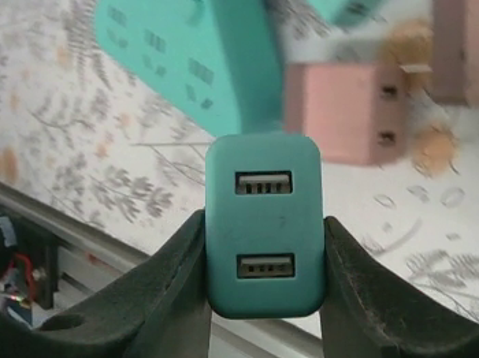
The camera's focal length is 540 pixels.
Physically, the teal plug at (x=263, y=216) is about 0.040 m in length.
